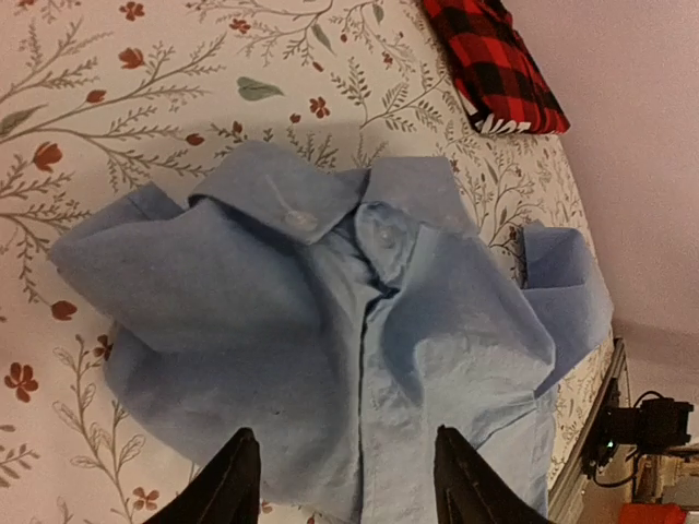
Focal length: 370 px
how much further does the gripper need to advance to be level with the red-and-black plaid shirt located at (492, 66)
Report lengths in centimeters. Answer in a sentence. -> Counting only the direction the gripper points, the red-and-black plaid shirt located at (492, 66) is ahead of the jaw tips by 32.2cm.
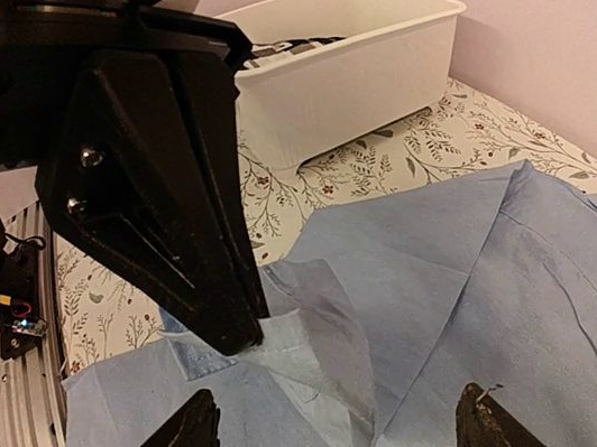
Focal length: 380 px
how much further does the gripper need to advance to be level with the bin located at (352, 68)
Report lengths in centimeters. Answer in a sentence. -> Counting only the direction the gripper points, the bin located at (352, 68) is ahead of the jaw tips by 37.7cm.
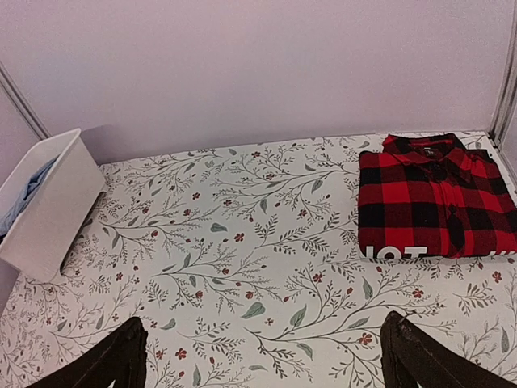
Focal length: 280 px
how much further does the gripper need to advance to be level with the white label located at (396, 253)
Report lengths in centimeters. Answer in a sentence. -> Counting only the direction the gripper points, the white label located at (396, 253) is ahead of the jaw tips by 19.3cm.
